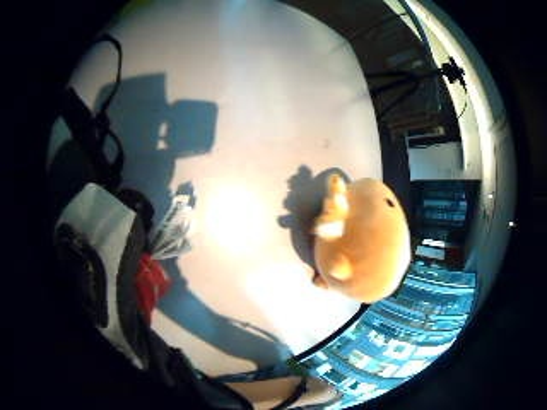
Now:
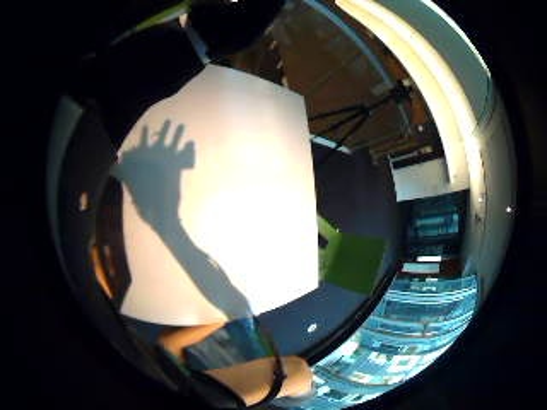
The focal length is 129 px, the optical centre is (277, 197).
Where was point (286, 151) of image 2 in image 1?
[363, 116]
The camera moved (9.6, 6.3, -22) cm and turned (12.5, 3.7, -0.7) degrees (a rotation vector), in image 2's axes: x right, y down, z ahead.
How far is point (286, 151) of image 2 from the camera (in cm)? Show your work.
In image 1: (363, 116)
Lens distortion: too large to triangulate
Estimated depth ≈ 40.7 cm
